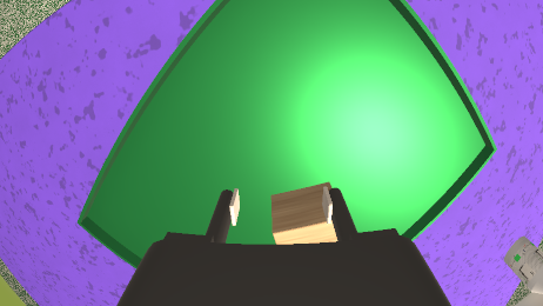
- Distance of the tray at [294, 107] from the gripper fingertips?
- ~62 mm
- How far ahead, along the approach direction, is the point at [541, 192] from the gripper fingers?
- ~70 mm
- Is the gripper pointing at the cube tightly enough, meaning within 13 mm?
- nope
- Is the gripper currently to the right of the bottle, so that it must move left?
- nope
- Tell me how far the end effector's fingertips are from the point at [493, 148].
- ~195 mm
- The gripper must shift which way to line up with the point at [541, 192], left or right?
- right
